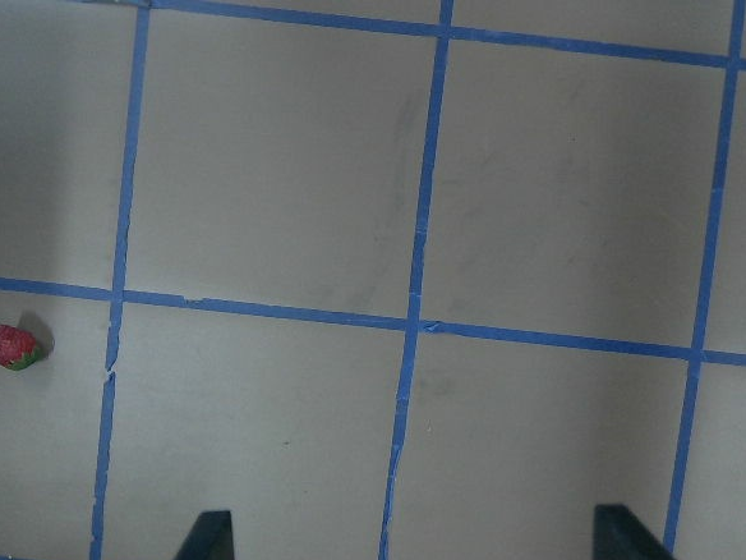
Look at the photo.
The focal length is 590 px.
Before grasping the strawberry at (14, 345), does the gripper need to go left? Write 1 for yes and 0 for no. 1
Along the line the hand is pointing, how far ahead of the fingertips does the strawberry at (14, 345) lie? 11.7 in along the approach axis.
